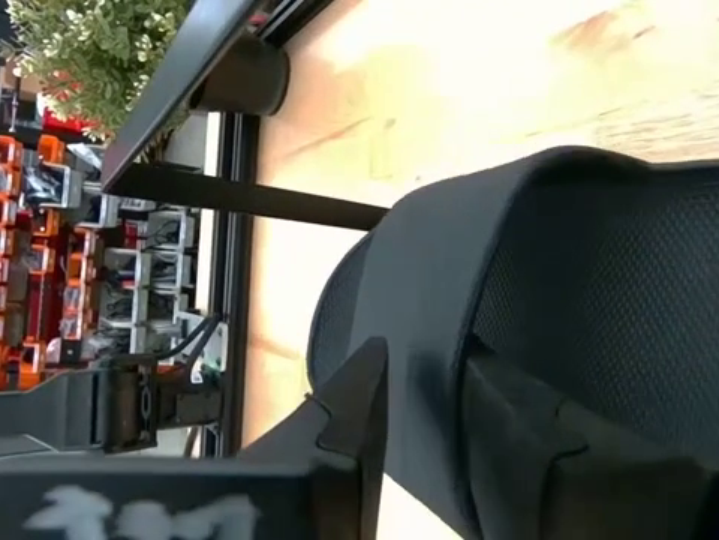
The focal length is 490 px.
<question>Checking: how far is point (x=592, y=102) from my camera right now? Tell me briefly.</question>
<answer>The camera is separated from point (x=592, y=102) by 21.0 cm.</answer>
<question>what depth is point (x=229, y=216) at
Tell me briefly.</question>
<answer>Seen from the camera, point (x=229, y=216) lies at a depth of 52.0 cm.</answer>
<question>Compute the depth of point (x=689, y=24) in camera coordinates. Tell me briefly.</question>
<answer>From where the picture was taken, point (x=689, y=24) is about 17.9 cm away.</answer>
